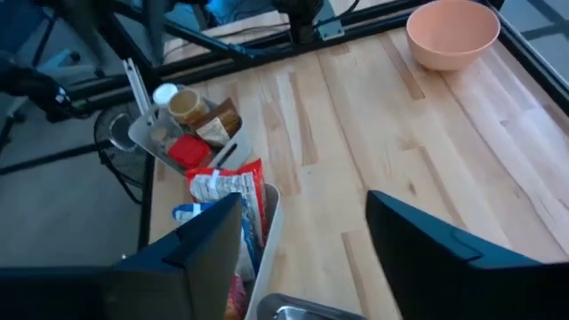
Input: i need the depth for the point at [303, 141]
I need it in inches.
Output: 21.2 in.
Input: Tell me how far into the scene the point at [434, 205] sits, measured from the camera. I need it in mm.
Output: 437 mm.
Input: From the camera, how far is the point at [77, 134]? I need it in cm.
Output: 186.1 cm.
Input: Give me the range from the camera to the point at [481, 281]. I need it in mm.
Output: 58 mm.
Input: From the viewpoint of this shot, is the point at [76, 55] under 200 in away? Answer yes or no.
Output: Yes.
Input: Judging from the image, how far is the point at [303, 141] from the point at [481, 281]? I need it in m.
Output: 0.483 m.
